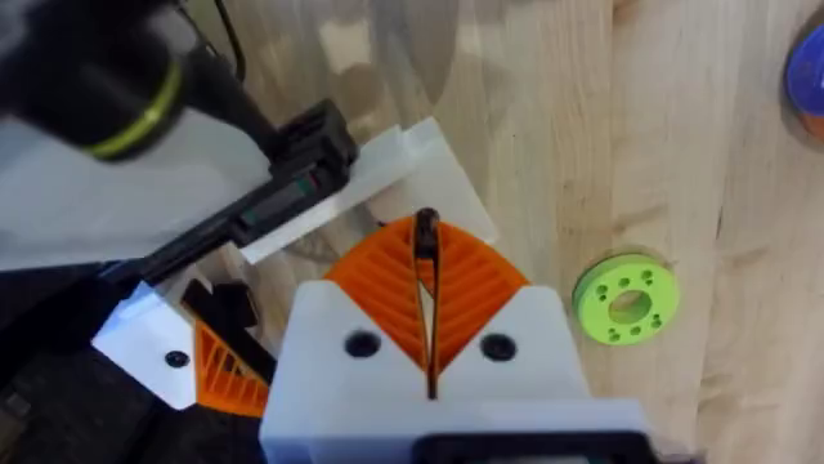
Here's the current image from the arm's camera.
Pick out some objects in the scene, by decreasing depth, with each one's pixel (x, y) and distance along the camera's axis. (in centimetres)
lime green plastic disc: [622, 299]; 42.7 cm
white plastic block: [438, 181]; 18.2 cm

